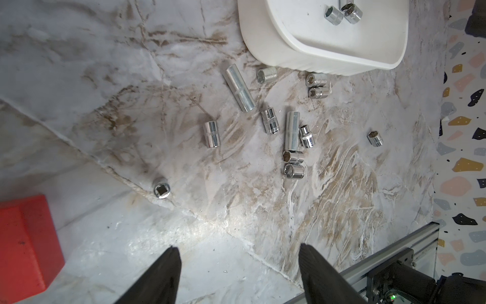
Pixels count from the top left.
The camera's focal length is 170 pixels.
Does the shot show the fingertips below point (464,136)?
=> Yes.
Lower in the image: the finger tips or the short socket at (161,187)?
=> The finger tips.
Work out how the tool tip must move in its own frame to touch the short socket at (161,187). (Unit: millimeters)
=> Left: 68 mm; up: 1 mm; forward: 59 mm.
